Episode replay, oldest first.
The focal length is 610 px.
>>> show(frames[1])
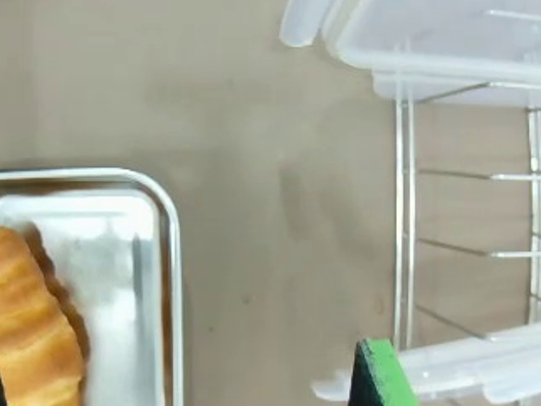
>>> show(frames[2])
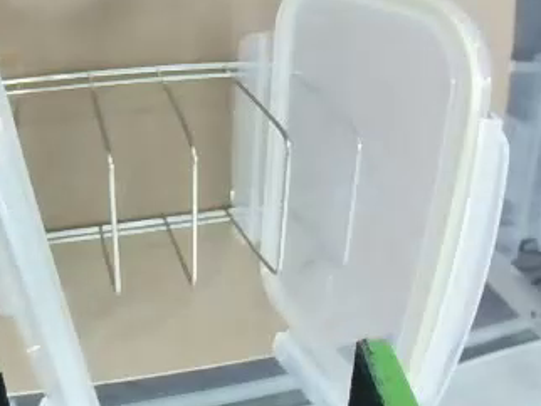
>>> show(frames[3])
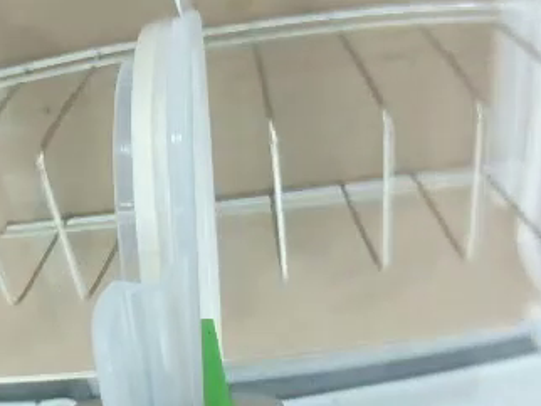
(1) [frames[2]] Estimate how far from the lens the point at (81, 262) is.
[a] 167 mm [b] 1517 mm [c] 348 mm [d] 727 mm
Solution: c
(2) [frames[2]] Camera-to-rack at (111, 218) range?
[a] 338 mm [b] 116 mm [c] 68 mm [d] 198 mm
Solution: a
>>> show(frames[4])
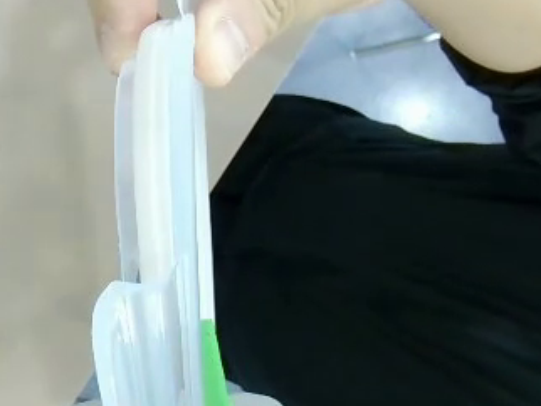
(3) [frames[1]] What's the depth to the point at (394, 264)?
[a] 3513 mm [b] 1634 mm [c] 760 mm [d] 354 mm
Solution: d
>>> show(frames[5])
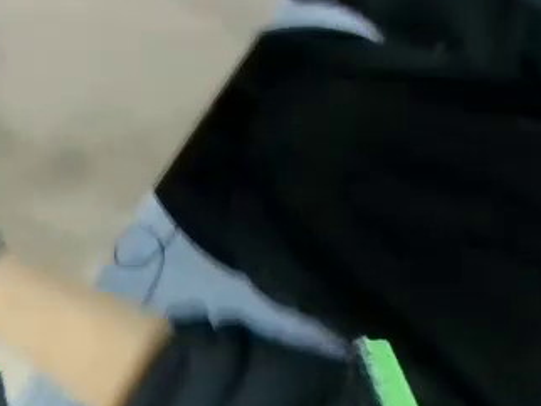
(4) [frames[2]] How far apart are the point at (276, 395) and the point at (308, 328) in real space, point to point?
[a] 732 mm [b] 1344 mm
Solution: b
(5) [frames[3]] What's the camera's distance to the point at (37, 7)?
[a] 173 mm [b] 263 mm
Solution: b
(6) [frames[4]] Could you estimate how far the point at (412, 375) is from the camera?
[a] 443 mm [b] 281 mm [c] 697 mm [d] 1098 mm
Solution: a
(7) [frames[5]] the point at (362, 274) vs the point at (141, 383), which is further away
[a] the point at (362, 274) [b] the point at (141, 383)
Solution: a
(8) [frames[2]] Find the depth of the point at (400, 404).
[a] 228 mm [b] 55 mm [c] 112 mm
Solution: c
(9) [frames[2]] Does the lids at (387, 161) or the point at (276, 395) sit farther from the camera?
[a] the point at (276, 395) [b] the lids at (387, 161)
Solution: a
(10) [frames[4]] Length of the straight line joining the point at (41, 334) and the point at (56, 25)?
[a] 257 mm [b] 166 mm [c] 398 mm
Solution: a
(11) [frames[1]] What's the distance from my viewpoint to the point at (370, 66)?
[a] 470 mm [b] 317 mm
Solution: b
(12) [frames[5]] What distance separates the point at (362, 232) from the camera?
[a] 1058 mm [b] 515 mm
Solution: b
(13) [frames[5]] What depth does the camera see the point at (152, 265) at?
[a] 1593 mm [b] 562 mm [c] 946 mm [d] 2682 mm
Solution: a
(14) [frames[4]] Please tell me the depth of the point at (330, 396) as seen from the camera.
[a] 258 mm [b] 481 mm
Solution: b
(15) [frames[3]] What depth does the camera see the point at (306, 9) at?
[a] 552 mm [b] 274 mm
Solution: b
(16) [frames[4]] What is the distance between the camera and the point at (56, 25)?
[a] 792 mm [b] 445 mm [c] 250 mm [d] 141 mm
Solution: b
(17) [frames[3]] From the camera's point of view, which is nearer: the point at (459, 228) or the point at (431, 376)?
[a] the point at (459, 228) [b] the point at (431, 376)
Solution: a
